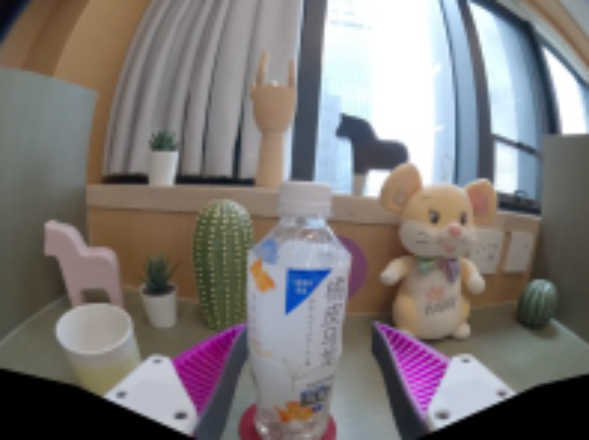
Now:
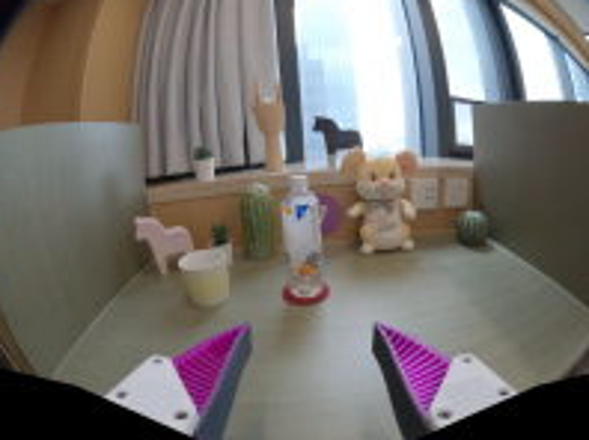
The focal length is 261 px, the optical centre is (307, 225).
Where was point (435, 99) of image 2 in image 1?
[477, 136]
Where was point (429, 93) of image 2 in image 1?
[470, 129]
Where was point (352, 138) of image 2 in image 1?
[395, 152]
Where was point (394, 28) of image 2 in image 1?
[434, 49]
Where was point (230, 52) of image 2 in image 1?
[240, 32]
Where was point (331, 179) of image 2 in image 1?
[358, 214]
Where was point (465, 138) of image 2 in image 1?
[504, 188]
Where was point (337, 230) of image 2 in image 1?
[353, 296]
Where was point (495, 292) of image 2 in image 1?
hidden
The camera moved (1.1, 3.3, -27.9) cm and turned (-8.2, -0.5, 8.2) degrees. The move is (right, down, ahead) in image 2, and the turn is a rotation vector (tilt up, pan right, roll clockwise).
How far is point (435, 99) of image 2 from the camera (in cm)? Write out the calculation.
Match in image 1: (477, 136)
Lens distortion: too large to triangulate
Estimated depth ≈ 108.3 cm
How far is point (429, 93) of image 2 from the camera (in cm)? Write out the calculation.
Match in image 1: (470, 129)
Lens distortion: too large to triangulate
Estimated depth ≈ 111.2 cm
